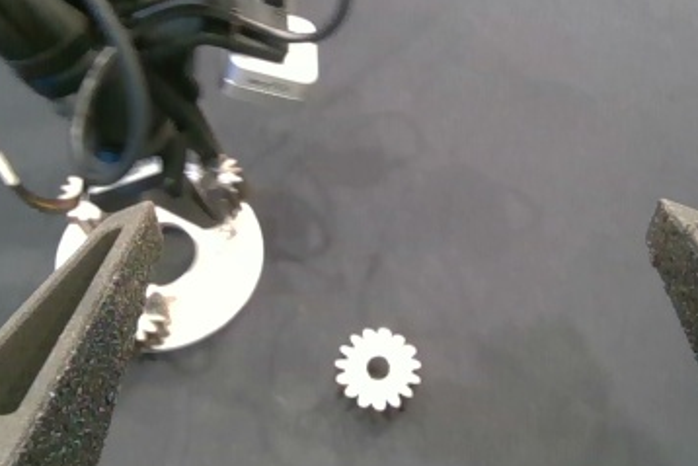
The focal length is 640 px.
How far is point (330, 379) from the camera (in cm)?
40.6
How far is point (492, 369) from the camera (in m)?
0.411
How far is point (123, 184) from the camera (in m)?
0.351
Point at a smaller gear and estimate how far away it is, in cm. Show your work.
Location: (379, 365)
Opposite edges: (354, 399), (405, 337)
Size in pixels = √((405 − 354)² + (399 − 337)²) = 80 px
Actual size ≈ 5.1 cm
Distance from the camera = focal length × actual size / size in pixels = 640 × 5.1 / 80 = 40.8 cm
